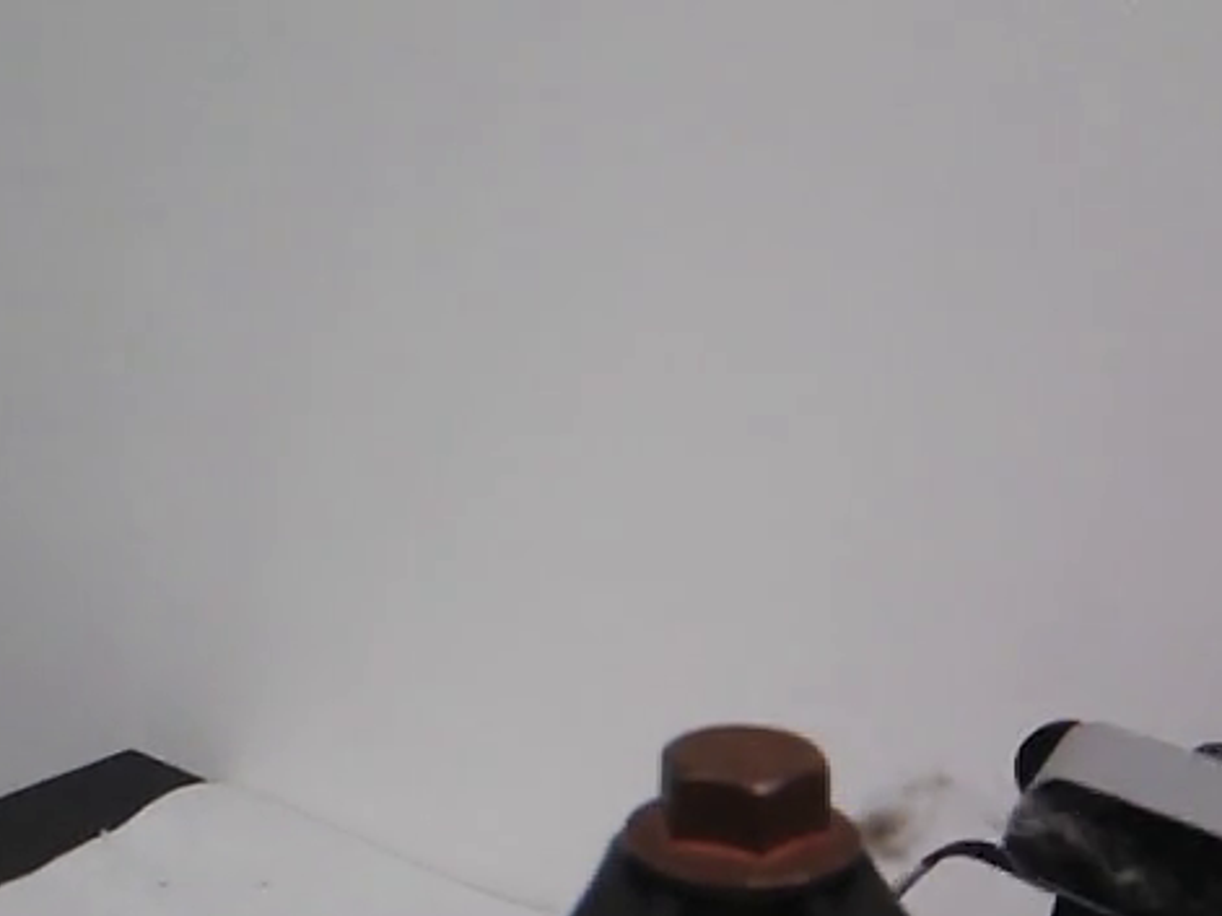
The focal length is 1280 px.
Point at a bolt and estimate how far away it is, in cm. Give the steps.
Location: (748, 790)
Endpoints: (662, 790), (828, 790)
Apparent span = 828 - 662 = 166 px
Actual span ≈ 1.4 cm
Depth = focal length · actual span / apparent span = 1280 · 1.4 / 166 = 10.8 cm
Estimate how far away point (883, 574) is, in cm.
58.9
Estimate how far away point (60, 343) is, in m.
0.705
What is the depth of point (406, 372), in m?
0.640
